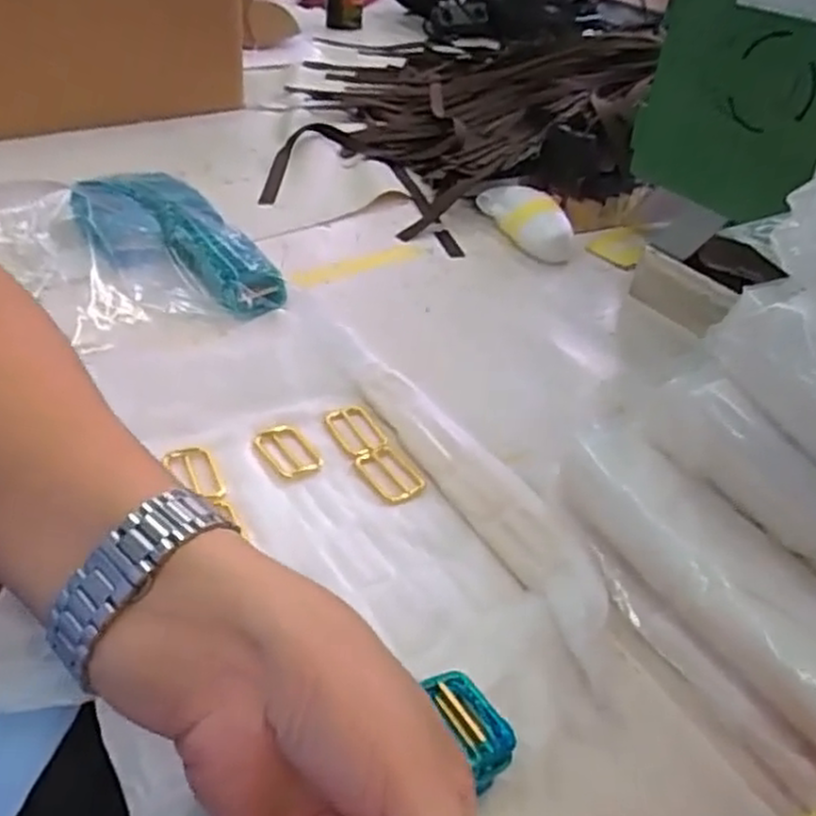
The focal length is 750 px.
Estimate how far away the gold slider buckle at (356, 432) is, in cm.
49.4
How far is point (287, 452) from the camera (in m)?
0.468
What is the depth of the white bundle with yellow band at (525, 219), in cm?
72.5
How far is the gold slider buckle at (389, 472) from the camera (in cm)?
46.8
